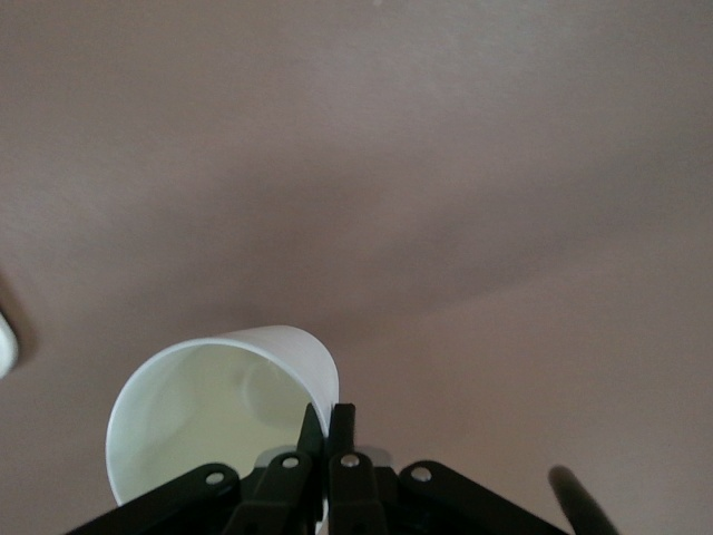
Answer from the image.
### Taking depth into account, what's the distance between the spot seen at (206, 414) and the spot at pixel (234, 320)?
13 centimetres

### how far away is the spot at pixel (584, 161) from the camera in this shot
28 centimetres

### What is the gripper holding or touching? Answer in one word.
Cup

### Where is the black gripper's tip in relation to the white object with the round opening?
The gripper's tip is at the right side of the white object's rim.

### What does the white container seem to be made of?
It seems to be made of paper or thin plastic.

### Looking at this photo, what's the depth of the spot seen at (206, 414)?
19 centimetres

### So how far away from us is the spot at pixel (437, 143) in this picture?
28 centimetres

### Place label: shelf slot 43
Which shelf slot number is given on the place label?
Slot 43

